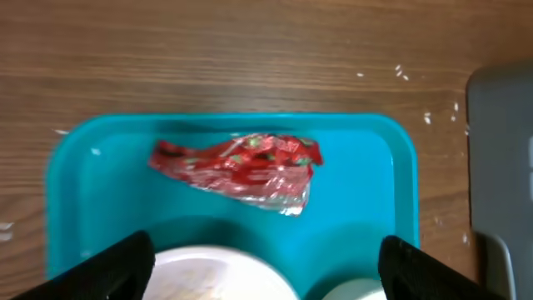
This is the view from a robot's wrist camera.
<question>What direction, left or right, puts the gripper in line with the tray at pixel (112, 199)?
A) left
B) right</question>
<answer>A) left</answer>
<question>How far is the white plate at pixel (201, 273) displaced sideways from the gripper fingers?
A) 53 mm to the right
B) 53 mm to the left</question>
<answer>B) 53 mm to the left</answer>
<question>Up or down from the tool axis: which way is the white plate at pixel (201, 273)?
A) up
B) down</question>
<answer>B) down</answer>
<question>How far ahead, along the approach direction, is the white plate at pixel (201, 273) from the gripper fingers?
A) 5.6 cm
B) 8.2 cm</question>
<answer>B) 8.2 cm</answer>
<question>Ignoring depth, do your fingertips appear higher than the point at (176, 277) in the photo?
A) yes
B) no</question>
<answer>A) yes</answer>
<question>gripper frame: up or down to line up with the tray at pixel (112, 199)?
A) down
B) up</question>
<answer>A) down</answer>
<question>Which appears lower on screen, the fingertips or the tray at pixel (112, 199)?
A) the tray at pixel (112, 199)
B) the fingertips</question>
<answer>B) the fingertips</answer>
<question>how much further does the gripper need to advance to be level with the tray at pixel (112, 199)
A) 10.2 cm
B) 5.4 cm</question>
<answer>A) 10.2 cm</answer>
